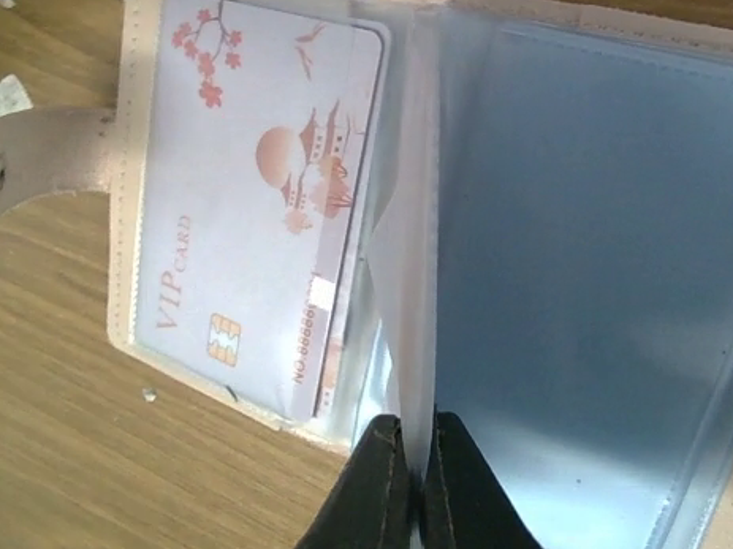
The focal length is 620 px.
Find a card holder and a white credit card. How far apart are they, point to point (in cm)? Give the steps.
Card holder: at (618, 244), depth ≈ 11.0 cm
White credit card: at (262, 106), depth ≈ 13.3 cm
Gap across the image ≈ 7.5 cm
Depth gap = 13.3 - 11.0 = 2.3 cm
Straight-line distance = √(gap across the image² + depth gap²) = √(7.5² + 2.3²) = 7.8 cm
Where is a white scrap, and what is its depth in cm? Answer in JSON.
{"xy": [8, 97], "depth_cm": 17.0}
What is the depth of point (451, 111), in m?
0.118
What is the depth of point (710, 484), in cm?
11.4
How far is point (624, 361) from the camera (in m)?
0.113
